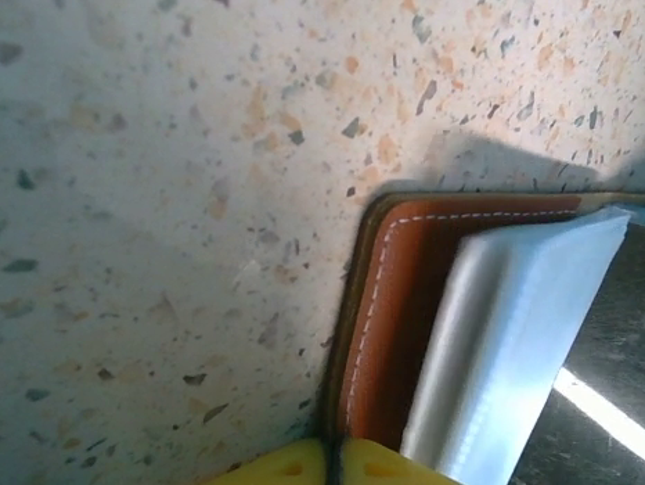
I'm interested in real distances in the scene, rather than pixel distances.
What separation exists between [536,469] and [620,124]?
0.088 meters

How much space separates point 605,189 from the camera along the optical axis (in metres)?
0.130

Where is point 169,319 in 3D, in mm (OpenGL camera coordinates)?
(-18, -9, -62)

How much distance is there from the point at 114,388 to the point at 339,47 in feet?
0.154

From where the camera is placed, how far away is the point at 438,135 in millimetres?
81

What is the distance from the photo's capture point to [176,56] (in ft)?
0.168

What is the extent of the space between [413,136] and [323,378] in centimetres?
4.0

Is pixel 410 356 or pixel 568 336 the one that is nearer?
pixel 410 356

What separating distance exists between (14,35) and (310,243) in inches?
1.60

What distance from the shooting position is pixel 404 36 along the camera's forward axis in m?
0.069

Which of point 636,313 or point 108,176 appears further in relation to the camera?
point 636,313

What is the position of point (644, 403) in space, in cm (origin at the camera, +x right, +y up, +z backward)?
(8.1, -4.1, -13.2)

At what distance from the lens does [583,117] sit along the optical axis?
0.108 meters

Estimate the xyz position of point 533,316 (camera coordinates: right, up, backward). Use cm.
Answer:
(3.6, -1.3, -9.2)

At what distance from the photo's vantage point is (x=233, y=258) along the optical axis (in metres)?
0.065

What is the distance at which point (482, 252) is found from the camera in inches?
3.18

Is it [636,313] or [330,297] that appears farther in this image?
[636,313]

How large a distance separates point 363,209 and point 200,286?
0.085 feet

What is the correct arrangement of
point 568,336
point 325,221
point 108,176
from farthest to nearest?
1. point 568,336
2. point 325,221
3. point 108,176

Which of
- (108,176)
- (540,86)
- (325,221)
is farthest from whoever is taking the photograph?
(540,86)

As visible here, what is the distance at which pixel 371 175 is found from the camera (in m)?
0.075

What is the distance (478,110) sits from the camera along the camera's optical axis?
8.5cm

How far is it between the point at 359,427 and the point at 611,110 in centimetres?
8.5
